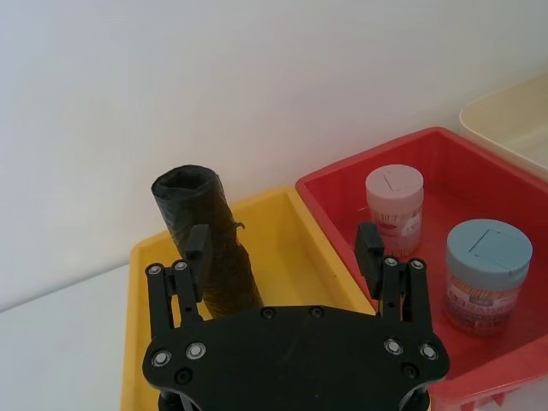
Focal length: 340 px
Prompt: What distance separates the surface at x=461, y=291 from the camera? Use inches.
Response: Estimated at 9.5 in.

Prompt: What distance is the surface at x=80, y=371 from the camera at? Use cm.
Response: It's roughly 33.9 cm from the lens.

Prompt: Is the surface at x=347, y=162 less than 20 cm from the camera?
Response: No

